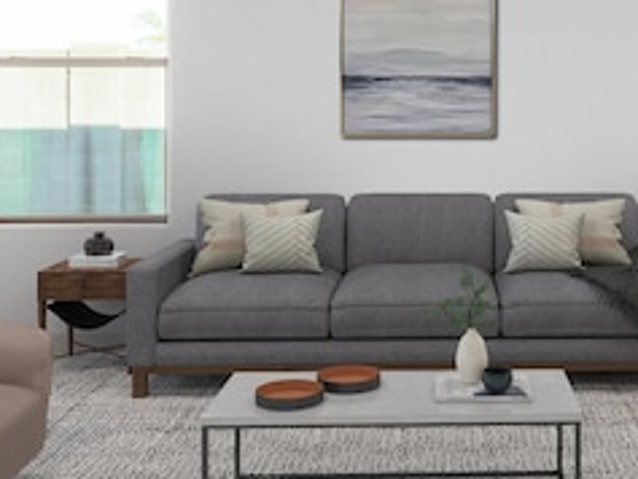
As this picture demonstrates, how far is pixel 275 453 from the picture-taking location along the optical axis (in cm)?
409

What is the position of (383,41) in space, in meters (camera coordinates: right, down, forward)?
(0.36, -1.11, 5.71)

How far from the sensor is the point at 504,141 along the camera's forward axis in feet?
18.7

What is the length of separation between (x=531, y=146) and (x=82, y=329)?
267 cm

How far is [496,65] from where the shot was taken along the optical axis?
565 cm

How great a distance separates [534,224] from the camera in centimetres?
521

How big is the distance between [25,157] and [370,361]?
2501 mm

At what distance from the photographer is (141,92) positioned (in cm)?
600

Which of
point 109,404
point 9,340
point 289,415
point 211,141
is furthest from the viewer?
point 211,141

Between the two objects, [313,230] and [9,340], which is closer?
[9,340]

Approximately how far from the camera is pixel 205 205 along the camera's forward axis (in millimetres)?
5541

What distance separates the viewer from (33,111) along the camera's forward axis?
610 cm

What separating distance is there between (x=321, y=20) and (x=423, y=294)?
179cm

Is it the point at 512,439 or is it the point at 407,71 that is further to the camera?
the point at 407,71

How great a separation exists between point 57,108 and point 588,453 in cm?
365

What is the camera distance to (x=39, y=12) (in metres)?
6.05

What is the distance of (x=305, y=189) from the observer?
5.87 m

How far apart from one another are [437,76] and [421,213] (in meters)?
0.81

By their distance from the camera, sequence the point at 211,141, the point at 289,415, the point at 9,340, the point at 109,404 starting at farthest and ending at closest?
1. the point at 211,141
2. the point at 109,404
3. the point at 9,340
4. the point at 289,415

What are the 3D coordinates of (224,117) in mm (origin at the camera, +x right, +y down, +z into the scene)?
(-514, -694, 5858)

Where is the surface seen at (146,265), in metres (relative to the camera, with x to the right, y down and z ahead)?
(-0.79, 0.11, 5.07)

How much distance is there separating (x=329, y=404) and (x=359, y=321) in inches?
58.2

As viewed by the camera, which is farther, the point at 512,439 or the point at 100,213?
the point at 100,213
